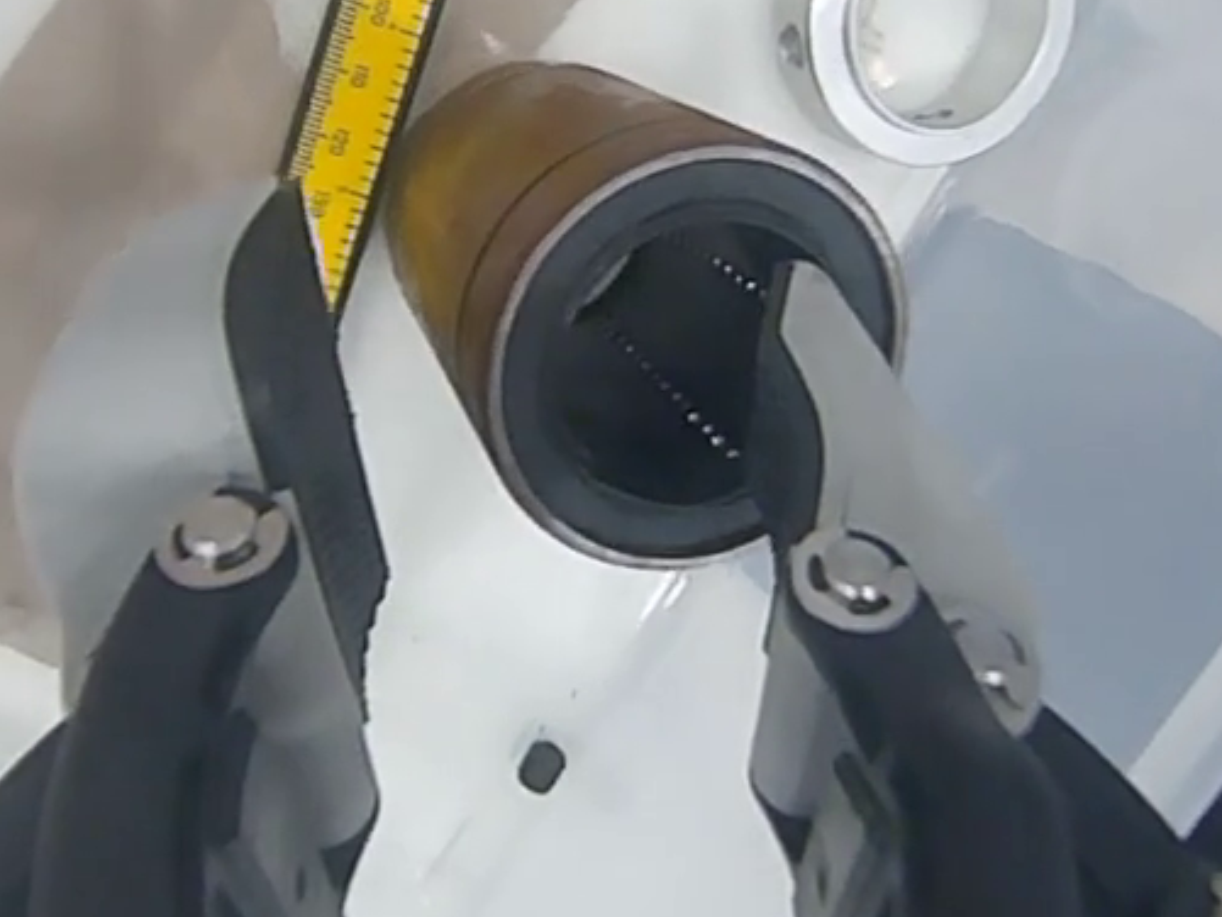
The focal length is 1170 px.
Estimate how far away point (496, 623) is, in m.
0.216
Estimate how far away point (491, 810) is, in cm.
22.6
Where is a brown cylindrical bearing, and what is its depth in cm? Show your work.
Pixel: (593, 237)
Edge pixels: (489, 452), (742, 129)
Size in pixels = sqrt((742 - 489)^2 + (452 - 129)^2) = 410 px
Real size ≈ 4.3 cm
Distance = focal length * real size / size in pixels = 1170 * 4.3 / 410 = 12.3 cm
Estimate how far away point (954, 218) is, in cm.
21.1
